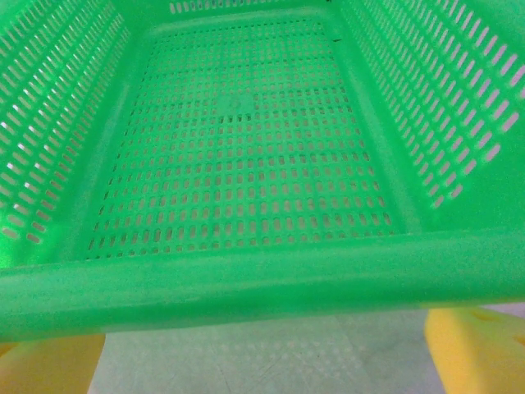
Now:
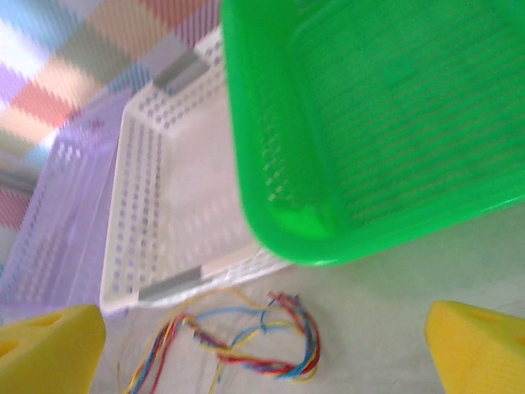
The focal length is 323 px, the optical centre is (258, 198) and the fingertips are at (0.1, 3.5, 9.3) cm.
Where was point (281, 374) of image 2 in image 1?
out of view
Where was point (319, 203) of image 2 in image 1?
[43, 222]
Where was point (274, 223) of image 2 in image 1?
out of view
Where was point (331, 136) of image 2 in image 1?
[124, 149]
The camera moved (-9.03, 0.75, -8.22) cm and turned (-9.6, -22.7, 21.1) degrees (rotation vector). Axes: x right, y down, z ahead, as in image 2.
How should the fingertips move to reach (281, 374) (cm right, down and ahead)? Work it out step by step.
In image 1: out of view, so can't triangulate
Depth by eye ≈ 24.3 cm
Right of the camera ≈ 1.8 cm
Down from the camera ≈ 13.4 cm
From the fingertips = (right, down, depth) - fingertips = (1.8, 13.4, 24.3) - (0.1, 3.5, 9.3) = (1.7, 9.9, 15.0) cm
Would the fingertips close on that exact spot? no
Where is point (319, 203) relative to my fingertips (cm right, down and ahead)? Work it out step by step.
In image 1: (43, 222)
Lens distortion: small
With the camera's turn undone = (43, 222) rotated by (9.6, 22.7, -21.1) degrees = (204, 211)
Parallax in x = 204 - 319 = -115 px
Pixels from centre = 204 - 258 = -54 px
Depth = (focal length · move right - pixels from centre · move ahead) / parallax = (323 · (-9.03) - (-54) · (-8.22)) / (-115) = (-2916.69 - 443.88) / (-115) = -3360.57 / (-115) = 29.2 cm
Right of the camera = (x - centre x) · depth / focal length = (319 - 258) · 29.2 / 323 = 5.5 cm
Down from the camera = (y - centre y) · depth / focal length = (203 - 198) · 29.2 / 323 = 0.5 cm
From the fingertips = (right, down, depth) - fingertips = (5.5, 0.5, 29.2) - (0.1, 3.5, 9.3) = (5.4, -3.0, 19.9) cm
Would the fingertips close on that exact spot? no
